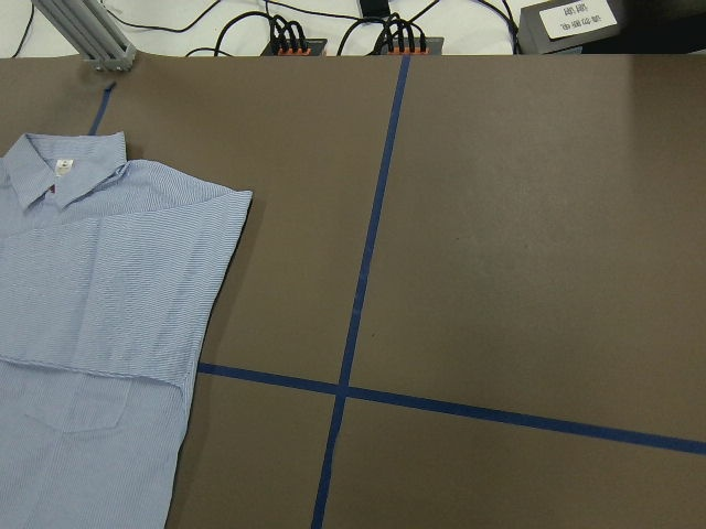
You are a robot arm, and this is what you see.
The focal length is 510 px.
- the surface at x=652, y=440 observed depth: 42cm
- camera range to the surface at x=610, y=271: 47cm
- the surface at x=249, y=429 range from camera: 49cm
